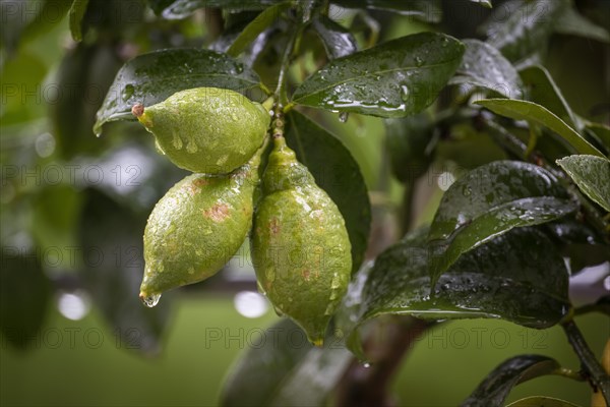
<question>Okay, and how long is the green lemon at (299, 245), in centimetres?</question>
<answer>Around 8.1cm, longest side.</answer>
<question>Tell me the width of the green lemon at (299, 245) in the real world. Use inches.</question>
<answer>1.5in or so.</answer>
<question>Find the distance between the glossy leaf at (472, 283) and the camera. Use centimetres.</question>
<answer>About 48.8cm.</answer>
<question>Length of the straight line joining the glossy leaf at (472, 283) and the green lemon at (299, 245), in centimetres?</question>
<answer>About 9.9cm.</answer>
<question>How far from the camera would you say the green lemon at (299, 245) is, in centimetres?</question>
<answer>The camera is 42.5cm from the green lemon at (299, 245).</answer>
